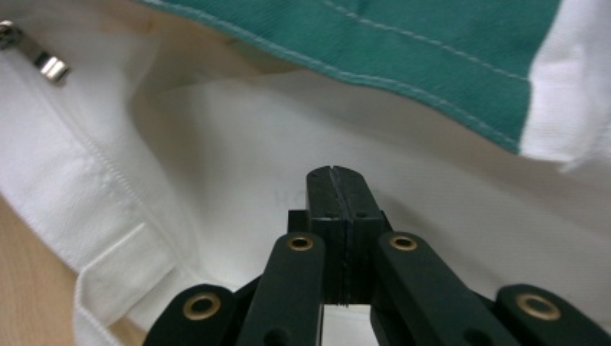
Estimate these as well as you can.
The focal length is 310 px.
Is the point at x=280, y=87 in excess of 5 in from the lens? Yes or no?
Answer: yes
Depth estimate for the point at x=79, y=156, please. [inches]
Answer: around 4.7 in
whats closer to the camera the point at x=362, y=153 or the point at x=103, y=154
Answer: the point at x=103, y=154
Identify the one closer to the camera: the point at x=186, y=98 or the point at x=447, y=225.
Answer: the point at x=447, y=225
